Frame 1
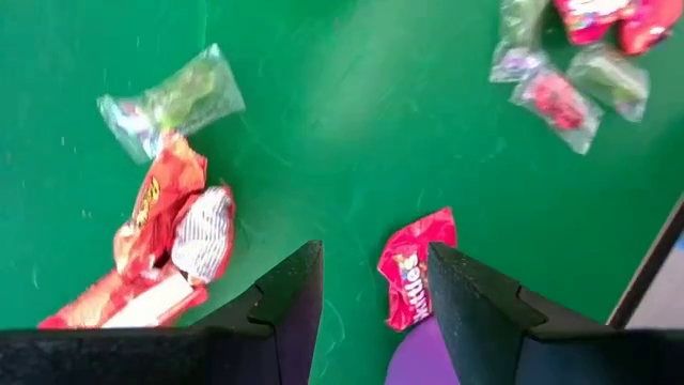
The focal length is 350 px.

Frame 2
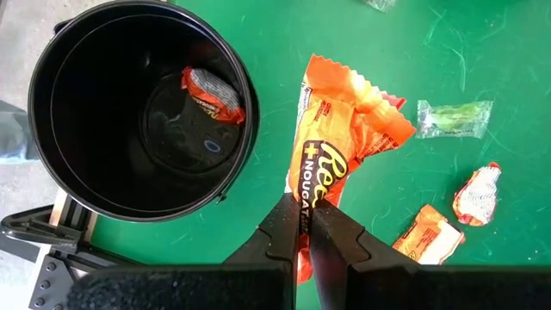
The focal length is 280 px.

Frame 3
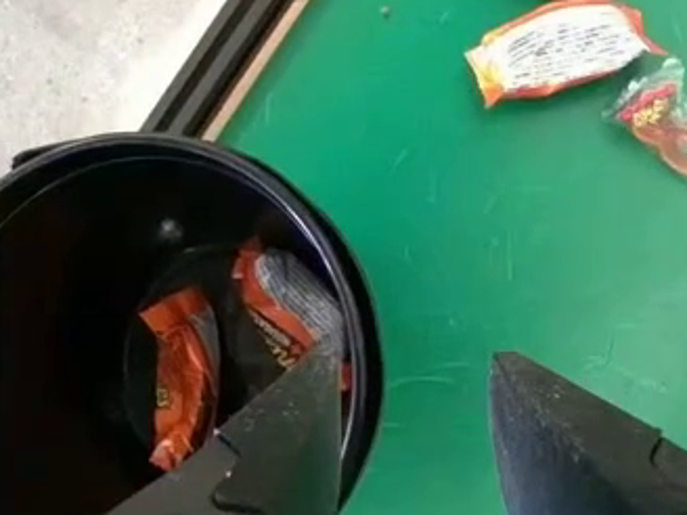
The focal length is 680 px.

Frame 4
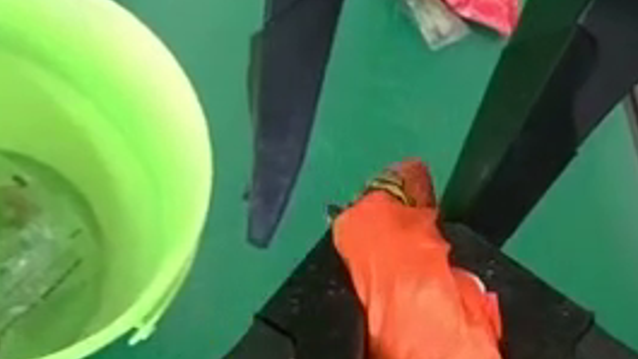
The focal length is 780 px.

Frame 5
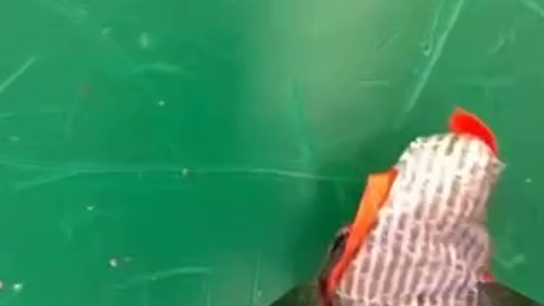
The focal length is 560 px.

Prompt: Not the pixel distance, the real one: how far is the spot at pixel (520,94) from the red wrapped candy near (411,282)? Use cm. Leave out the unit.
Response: 4.9

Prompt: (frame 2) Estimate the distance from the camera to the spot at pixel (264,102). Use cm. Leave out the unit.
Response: 29.5

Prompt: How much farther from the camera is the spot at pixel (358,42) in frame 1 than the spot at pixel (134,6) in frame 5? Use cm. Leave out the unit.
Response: 11.1

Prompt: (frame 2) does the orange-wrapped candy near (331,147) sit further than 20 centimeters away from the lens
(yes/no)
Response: No.

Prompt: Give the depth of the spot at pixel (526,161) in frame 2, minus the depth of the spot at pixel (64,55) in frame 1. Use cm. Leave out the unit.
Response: 10.5

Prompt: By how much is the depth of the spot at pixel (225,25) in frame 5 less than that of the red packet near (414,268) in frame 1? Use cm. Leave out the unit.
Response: 13.2

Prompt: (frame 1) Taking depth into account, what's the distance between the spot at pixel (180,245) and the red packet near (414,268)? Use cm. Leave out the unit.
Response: 15.1

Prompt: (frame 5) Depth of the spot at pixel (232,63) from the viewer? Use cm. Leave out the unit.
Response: 10.9

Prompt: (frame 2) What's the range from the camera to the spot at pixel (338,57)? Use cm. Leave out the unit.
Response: 29.0

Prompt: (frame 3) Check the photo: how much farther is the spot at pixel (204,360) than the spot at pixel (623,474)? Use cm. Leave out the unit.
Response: 22.3

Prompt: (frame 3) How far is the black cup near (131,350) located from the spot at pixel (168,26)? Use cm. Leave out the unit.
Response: 106.9

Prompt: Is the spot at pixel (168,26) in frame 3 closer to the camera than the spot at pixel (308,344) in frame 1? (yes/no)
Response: No.

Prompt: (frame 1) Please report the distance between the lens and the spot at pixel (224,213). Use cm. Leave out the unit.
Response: 20.1

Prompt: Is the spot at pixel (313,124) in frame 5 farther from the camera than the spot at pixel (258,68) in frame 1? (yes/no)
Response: No.

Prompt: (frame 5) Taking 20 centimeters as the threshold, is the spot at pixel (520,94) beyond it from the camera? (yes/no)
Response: No.

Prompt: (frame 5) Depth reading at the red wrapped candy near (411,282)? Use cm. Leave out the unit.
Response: 9.8

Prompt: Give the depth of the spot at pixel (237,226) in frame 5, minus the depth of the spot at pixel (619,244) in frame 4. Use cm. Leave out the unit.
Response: -36.5

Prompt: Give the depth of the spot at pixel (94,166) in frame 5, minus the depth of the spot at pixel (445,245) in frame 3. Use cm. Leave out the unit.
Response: -20.0

